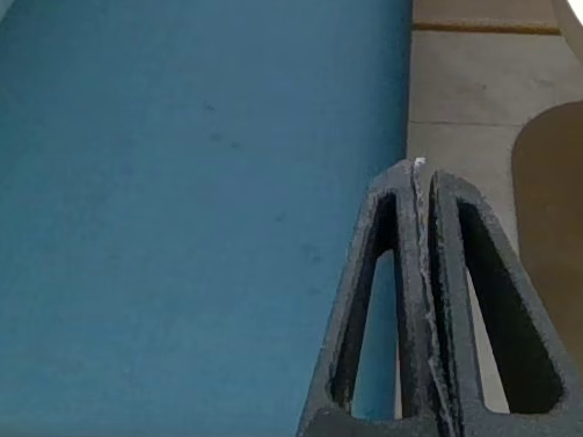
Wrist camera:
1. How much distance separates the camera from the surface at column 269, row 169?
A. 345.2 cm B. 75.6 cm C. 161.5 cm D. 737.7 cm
B.
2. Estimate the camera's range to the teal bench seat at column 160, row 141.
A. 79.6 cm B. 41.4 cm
A.
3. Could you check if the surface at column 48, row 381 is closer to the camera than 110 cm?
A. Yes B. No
A.
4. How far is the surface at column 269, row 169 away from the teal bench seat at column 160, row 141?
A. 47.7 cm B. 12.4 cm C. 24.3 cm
B.
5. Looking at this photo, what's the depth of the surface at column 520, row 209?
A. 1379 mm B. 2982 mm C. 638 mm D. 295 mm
A.
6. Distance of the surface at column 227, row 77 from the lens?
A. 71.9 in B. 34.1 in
B.
